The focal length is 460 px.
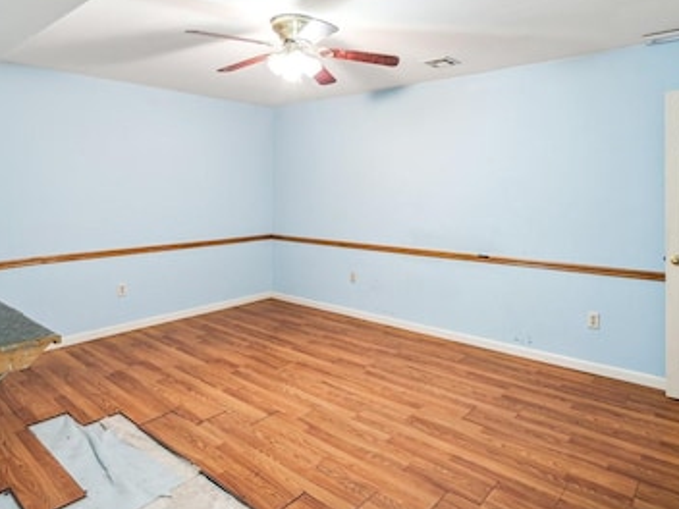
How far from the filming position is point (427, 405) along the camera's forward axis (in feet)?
9.65

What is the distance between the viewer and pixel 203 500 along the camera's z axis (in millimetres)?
2236

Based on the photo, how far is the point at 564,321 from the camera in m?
3.33

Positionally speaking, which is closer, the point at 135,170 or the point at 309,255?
the point at 135,170

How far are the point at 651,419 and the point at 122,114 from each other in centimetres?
462

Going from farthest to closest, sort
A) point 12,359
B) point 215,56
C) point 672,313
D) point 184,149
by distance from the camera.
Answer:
point 184,149, point 215,56, point 672,313, point 12,359

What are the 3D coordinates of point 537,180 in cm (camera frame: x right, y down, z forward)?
(153, -58, 334)

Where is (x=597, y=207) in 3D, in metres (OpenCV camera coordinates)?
(1.84, -0.34, 3.06)

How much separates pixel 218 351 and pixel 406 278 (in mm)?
1715

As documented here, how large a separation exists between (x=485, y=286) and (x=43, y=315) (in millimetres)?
3559

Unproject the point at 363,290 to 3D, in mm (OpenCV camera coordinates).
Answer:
(281, 323, 4739)

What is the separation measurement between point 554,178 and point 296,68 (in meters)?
2.06

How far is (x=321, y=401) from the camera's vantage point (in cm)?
307

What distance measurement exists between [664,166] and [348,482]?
2.61 meters

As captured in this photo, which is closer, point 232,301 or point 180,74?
point 180,74

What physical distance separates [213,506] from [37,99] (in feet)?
11.0

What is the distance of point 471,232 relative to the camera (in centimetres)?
382

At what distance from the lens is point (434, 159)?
13.0ft

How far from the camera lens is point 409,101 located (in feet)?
13.3

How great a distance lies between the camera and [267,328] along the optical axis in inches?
179

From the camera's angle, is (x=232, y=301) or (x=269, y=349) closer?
(x=269, y=349)

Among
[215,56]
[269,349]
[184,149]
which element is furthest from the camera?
[184,149]

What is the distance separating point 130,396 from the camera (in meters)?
3.25
